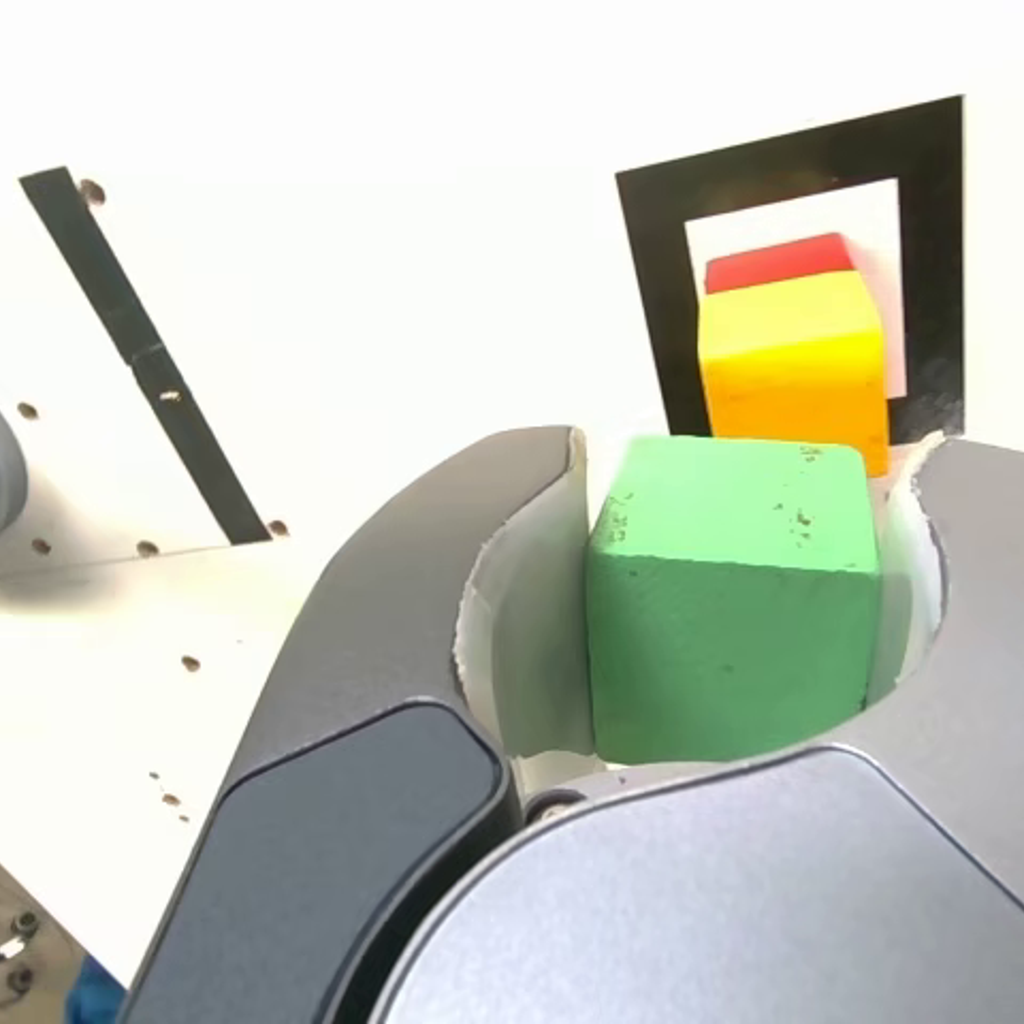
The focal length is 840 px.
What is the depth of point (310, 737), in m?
0.071
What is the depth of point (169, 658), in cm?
39.2
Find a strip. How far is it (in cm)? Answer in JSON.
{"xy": [54, 197], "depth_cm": 27.1}
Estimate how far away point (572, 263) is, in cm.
26.2
